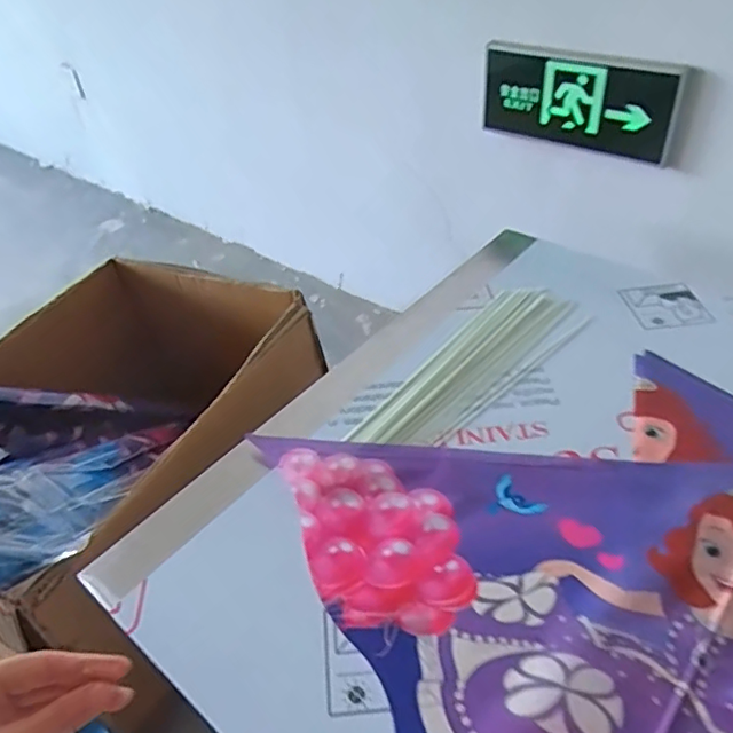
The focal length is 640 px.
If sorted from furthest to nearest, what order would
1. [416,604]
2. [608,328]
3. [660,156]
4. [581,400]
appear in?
[660,156]
[608,328]
[581,400]
[416,604]

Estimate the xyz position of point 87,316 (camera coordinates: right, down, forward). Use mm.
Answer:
(-498, -89, 1138)

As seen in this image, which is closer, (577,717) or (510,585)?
(577,717)

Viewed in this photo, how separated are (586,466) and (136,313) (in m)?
0.846

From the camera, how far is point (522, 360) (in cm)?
79.7

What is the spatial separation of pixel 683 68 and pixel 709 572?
73.1 centimetres

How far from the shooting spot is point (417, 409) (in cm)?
74.9

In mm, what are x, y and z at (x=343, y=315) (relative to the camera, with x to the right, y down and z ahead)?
(-61, -133, 1662)

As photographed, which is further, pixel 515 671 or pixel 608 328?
pixel 608 328

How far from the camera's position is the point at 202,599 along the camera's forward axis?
0.597 metres

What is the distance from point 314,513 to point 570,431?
297mm

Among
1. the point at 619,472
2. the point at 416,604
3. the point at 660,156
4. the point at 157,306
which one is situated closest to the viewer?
the point at 416,604

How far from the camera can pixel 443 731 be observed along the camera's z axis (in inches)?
19.30

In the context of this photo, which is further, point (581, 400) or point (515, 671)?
point (581, 400)

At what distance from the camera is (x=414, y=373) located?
2.596 feet

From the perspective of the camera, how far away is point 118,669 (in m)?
0.375

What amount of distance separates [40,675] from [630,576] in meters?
0.470

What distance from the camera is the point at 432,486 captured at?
660 mm

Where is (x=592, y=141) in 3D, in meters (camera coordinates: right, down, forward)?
(0.383, -0.381, 1.080)

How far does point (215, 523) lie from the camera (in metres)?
0.656

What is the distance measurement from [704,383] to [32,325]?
102.7 cm

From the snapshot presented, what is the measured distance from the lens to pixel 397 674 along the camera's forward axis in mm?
526

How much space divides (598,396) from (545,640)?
0.309 m
